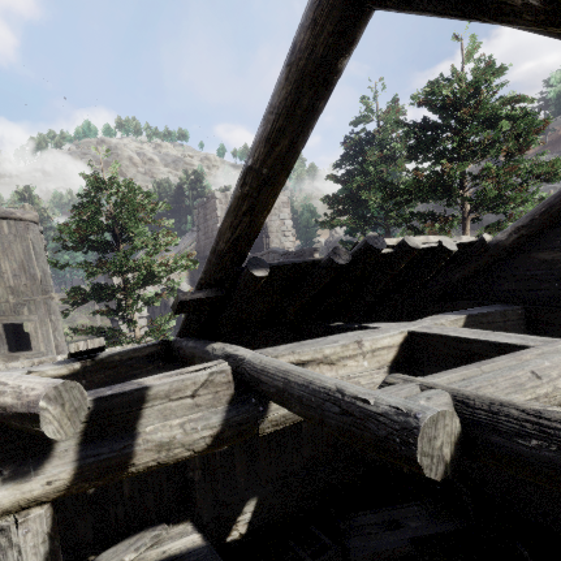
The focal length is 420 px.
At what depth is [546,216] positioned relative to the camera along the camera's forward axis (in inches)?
257

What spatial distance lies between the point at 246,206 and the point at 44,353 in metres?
11.4

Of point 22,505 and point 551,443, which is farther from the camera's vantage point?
point 22,505

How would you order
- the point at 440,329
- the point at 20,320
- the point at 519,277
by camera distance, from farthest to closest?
the point at 20,320, the point at 519,277, the point at 440,329

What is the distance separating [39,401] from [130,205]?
44.2 feet

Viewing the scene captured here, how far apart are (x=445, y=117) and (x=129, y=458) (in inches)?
583

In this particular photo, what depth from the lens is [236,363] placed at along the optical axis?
14.8ft

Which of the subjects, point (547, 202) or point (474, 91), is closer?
point (547, 202)

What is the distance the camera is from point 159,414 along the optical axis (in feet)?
12.3

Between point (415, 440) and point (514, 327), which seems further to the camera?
point (514, 327)

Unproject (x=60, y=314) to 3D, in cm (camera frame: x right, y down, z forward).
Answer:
(-751, 116, 1336)

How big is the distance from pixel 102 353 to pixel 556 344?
556cm

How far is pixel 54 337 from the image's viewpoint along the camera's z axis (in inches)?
500

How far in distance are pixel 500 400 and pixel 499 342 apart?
6.48 feet

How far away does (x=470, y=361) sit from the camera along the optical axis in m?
4.67

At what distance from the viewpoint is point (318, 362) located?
4.73 meters

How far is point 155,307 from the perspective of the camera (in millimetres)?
41325

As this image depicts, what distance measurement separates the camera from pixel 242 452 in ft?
23.0

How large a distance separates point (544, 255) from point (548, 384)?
4.16 metres

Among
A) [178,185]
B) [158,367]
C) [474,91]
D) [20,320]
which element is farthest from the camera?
[178,185]

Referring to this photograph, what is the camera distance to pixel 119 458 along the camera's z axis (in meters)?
3.48

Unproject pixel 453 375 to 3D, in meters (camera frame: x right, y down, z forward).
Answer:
(1.26, 0.72, 3.20)

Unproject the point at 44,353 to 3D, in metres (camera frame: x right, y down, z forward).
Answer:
(-7.66, 2.37, 12.54)
